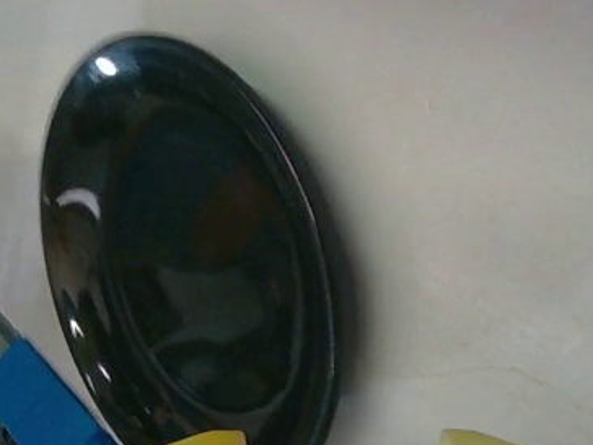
Input: Looking at this photo, is the spot at pixel (481, 165) farther from the camera than the spot at pixel (72, 171)? Return a boolean.
Output: False
Input: Let me check the distance from the spot at pixel (147, 424) to the plate at (191, 266). Report lengths in mm.
Output: Roughly 66 millimetres
Input: Which has the larger distance to the camera, the plate at (191, 266) or the spot at pixel (54, 318)?
Output: The spot at pixel (54, 318)
Input: What's the depth to the spot at pixel (147, 424)? Report lengths in mm.
Output: Roughly 228 millimetres
